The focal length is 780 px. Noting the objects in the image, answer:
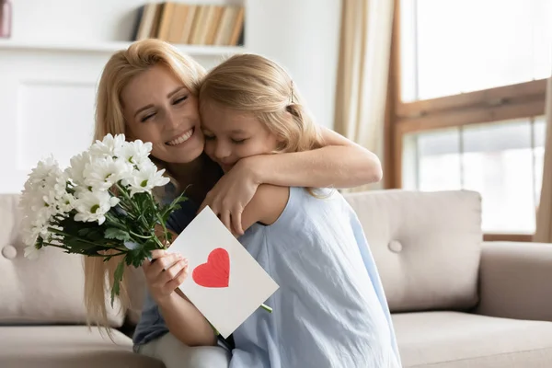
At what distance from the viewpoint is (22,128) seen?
11.5 ft

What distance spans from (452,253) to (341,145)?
83 centimetres

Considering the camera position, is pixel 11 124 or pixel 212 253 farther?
pixel 11 124

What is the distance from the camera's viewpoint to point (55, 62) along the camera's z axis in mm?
3525

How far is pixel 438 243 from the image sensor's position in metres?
2.26

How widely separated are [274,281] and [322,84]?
2649 millimetres

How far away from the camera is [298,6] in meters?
3.77

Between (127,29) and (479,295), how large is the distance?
2161mm

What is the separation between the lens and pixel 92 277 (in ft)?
5.09

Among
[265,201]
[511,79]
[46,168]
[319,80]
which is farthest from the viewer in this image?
[319,80]

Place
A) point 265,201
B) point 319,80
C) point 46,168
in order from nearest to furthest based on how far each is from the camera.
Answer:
point 46,168 < point 265,201 < point 319,80

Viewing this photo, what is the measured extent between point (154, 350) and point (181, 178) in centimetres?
36

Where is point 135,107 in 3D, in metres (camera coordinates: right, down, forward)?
(-0.28, -0.15, 1.53)

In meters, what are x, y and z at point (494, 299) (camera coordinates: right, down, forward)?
(0.63, 0.33, 2.24)

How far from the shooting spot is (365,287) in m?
1.43

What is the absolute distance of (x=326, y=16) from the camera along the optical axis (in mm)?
3781

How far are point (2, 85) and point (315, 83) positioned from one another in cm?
145

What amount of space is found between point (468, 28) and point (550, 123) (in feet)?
2.69

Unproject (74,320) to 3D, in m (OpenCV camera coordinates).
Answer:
(-0.53, 0.36, 2.04)

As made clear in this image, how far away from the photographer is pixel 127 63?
5.09ft

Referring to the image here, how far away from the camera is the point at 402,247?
2.26m

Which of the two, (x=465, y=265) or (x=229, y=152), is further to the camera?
(x=465, y=265)
